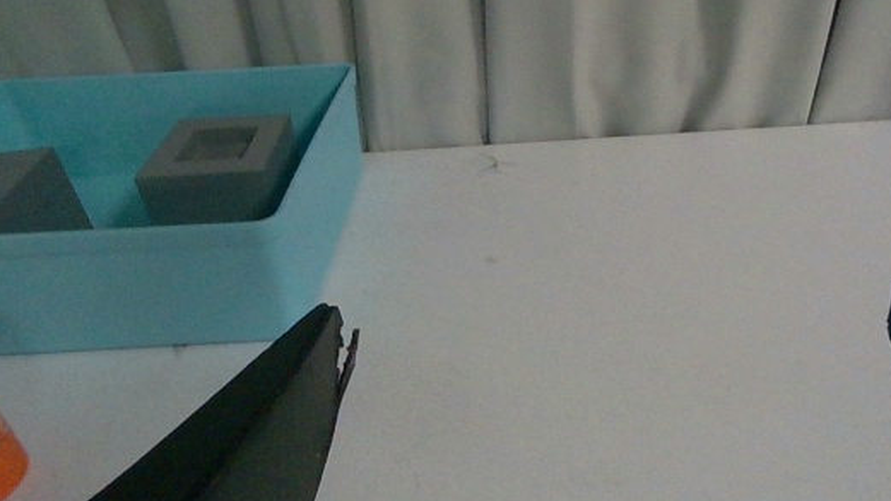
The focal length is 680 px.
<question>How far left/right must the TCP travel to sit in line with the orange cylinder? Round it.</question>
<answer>Left 29 cm</answer>
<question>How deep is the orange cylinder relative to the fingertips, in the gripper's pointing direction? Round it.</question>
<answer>16 cm</answer>
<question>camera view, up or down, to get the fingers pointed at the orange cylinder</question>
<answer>Down</answer>
